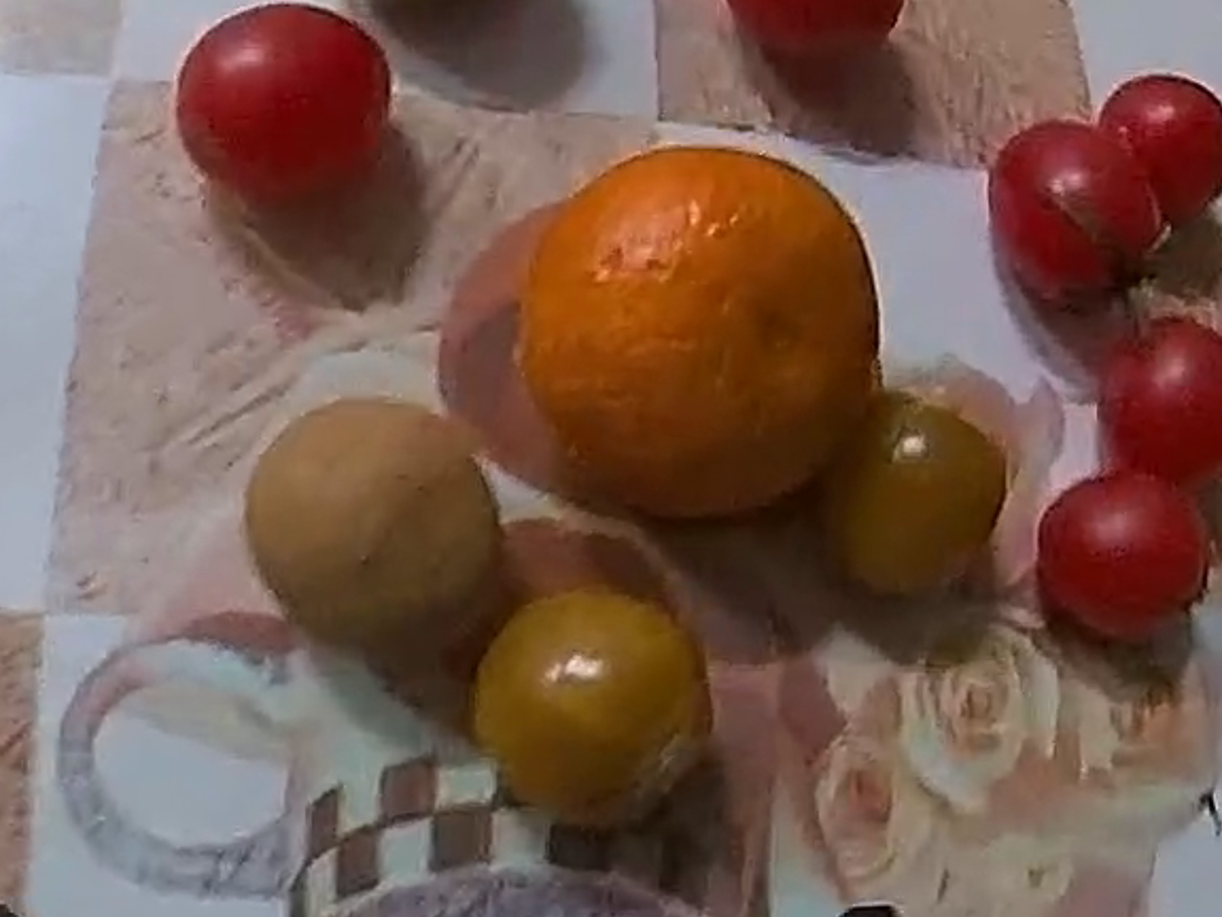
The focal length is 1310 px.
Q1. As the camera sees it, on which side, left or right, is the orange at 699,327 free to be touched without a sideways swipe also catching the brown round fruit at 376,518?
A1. right

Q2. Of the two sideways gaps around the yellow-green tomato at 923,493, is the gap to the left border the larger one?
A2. yes

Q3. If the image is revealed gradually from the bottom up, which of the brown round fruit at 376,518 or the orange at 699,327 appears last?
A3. the orange

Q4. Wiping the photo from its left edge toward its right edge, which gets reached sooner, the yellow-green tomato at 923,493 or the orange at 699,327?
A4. the orange

